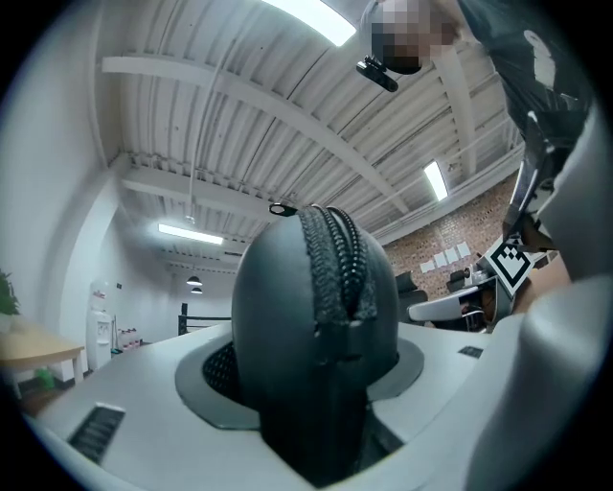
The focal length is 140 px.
Depth-wise, the spot at pixel x=403, y=189 or the spot at pixel x=250, y=121: which comes first?
(A) the spot at pixel x=403, y=189
(B) the spot at pixel x=250, y=121
(B) the spot at pixel x=250, y=121
does the spot at pixel x=355, y=121 sit closer to the lens than the spot at pixel x=392, y=158 does
(A) Yes
(B) No
(A) Yes
The spot at pixel x=260, y=125 — depth?
(A) 1.4 meters
(B) 2.4 meters
(A) 1.4 meters
Please tell me the depth of the spot at pixel x=257, y=137 as seen from the camera.
(A) 1.6 meters
(B) 3.1 meters
(A) 1.6 meters
I'm checking: the spot at pixel x=351, y=169 further than 1 meter from the camera?
(A) No
(B) Yes
(B) Yes
Find the distance between the spot at pixel x=392, y=158 and the spot at pixel x=355, y=121.
(A) 0.5 meters
(B) 0.9 meters
(B) 0.9 meters
